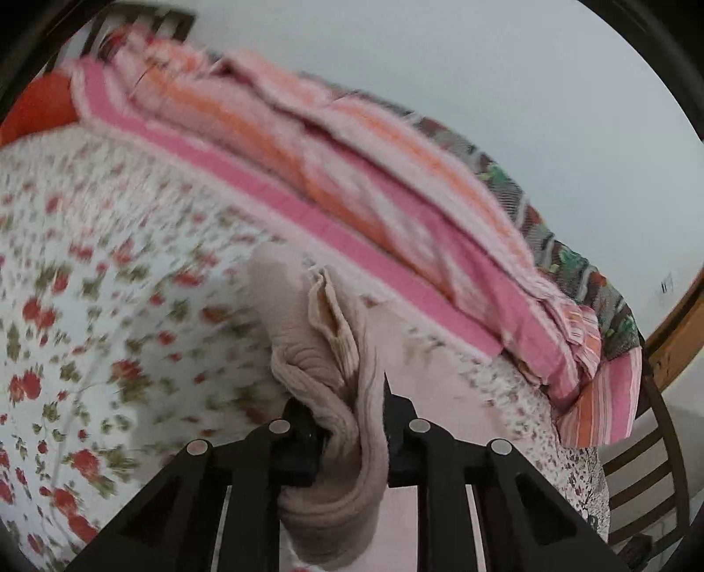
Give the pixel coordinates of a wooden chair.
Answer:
[676,462]

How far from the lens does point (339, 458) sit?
0.253 feet

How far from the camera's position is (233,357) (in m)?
0.200

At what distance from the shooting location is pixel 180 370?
163 mm

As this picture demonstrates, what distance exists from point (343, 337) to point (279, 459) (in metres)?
0.051

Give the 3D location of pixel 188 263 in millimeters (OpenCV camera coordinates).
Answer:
(-157, -41, 231)

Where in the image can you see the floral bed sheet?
(88, 308)

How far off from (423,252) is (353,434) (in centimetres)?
38.1

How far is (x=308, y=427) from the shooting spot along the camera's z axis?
0.081m

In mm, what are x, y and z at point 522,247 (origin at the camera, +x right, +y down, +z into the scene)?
(350, -117, 455)

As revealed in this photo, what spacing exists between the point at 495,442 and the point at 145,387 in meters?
0.194

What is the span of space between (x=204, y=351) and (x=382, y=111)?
45.2 cm

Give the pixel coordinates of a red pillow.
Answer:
[39, 105]

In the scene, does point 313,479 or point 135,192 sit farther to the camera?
point 135,192

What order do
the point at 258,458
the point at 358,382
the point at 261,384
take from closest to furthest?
the point at 258,458, the point at 358,382, the point at 261,384

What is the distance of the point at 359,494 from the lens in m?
0.064

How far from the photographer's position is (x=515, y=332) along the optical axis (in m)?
0.444

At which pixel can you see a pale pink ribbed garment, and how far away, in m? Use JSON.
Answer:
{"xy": [317, 347], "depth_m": 0.106}

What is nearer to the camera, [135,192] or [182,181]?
[135,192]

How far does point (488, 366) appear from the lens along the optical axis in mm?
446

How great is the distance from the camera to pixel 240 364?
0.199 m
